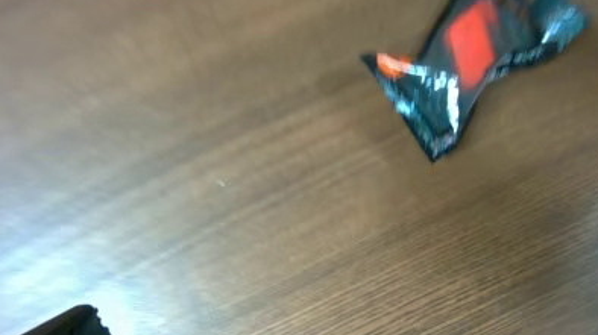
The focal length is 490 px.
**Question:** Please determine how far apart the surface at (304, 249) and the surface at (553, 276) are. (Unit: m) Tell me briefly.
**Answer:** Measured point to point, the surface at (304, 249) and the surface at (553, 276) are 0.155 m apart.

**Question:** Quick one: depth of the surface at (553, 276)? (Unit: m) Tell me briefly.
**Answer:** The distance from the camera to the surface at (553, 276) is 0.291 m.

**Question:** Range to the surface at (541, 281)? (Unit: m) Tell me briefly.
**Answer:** The distance from the camera to the surface at (541, 281) is 0.291 m.

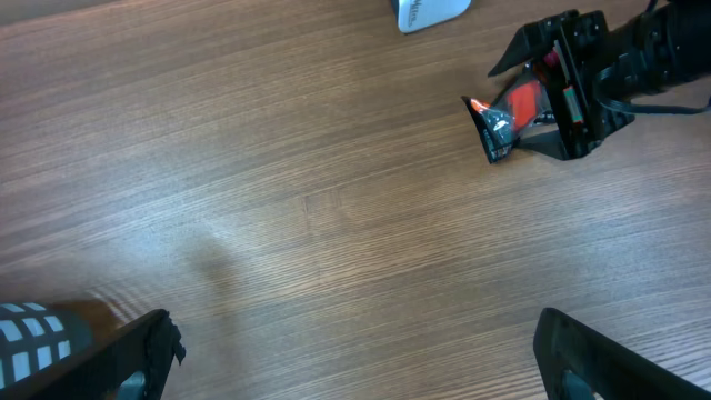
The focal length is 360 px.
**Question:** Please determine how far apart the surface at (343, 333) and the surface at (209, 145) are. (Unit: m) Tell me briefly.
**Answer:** Measured point to point, the surface at (343, 333) and the surface at (209, 145) are 0.250 m apart.

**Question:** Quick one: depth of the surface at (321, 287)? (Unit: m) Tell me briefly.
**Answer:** The distance from the camera to the surface at (321, 287) is 0.375 m.

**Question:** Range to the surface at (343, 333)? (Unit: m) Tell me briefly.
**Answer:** The distance from the camera to the surface at (343, 333) is 0.368 m.

